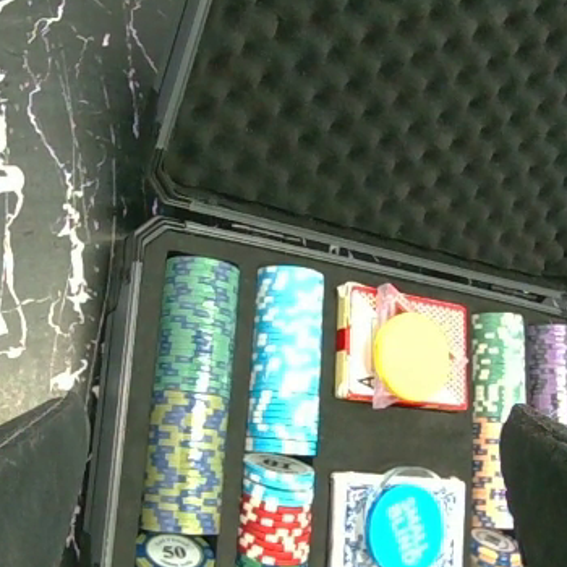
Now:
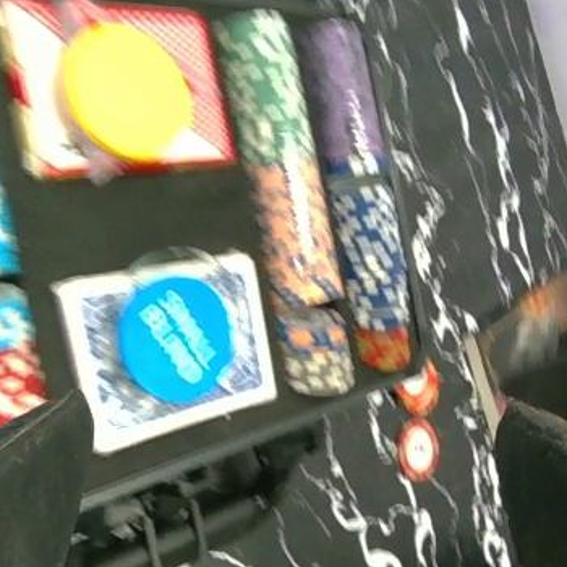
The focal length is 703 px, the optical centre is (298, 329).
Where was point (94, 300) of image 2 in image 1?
[355, 487]
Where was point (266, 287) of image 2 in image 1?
[470, 509]
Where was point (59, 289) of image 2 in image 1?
[336, 475]
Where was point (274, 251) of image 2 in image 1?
[482, 483]
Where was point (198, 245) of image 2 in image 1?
[431, 467]
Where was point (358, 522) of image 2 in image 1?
out of view
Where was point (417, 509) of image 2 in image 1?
out of view
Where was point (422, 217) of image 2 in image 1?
out of view
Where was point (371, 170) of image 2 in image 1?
out of view
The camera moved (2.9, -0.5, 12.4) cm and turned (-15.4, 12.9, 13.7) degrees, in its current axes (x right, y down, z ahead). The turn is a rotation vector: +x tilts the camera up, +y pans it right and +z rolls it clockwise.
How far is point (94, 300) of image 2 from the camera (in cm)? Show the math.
In image 1: (355, 487)
Lens distortion: small
With the camera's turn undone = (355, 487) rotated by (15.4, -12.9, -13.7) degrees = (210, 298)
Disparity in x = 210 - 94 = 116 px
Pixels from centre = 210 - 298 = -88 px
Depth = (focal length * move right - pixels from centre * move ahead) / disparity = (703 * 2.9 - (-88) * 12.4) / 116 = (2038.7 - (-1091.2)) / 116 = 3129.9 / 116 = 27.0 cm
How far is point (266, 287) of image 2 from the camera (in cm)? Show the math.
In image 1: (470, 509)
Lens distortion: small
With the camera's turn undone = (470, 509) rotated by (15.4, -12.9, -13.7) degrees = (320, 290)
Disparity in x = 320 - 266 = 54 px
Pixels from centre = 320 - 298 = 22 px
Depth = (focal length * move right - pixels from centre * move ahead) / disparity = (703 * 2.9 - 22 * 12.4) / 54 = (2038.7 - 272.8) / 54 = 1765.9 / 54 = 32.7 cm
